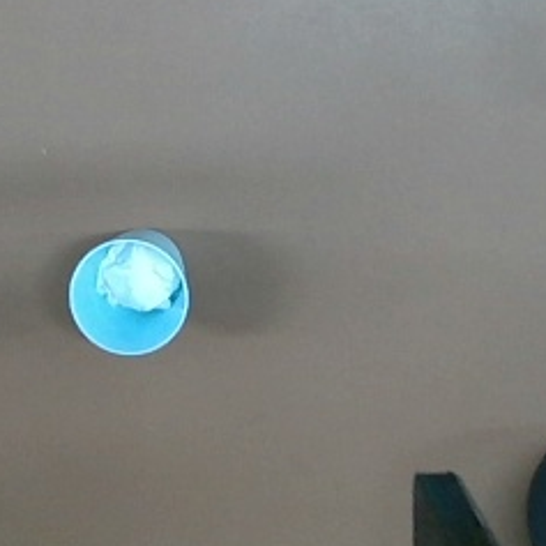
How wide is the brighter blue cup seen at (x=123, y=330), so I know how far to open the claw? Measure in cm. About 7.9 cm
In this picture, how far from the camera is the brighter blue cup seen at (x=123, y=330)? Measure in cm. About 60.6 cm
